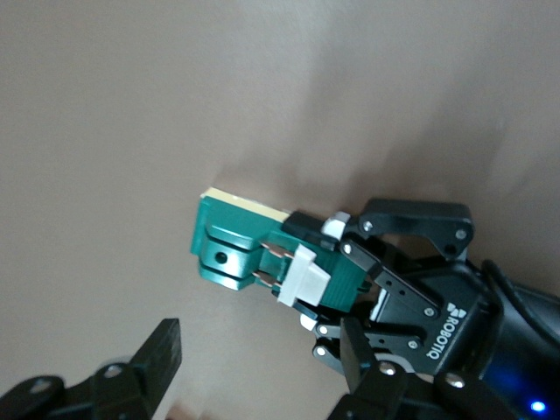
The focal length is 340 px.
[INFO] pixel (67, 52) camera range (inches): 9.0
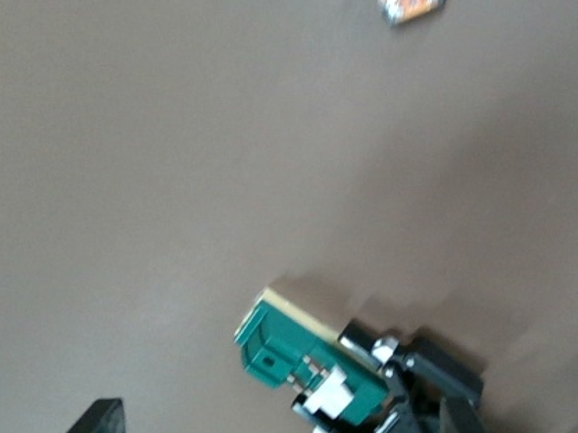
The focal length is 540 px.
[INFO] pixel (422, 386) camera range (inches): 15.4
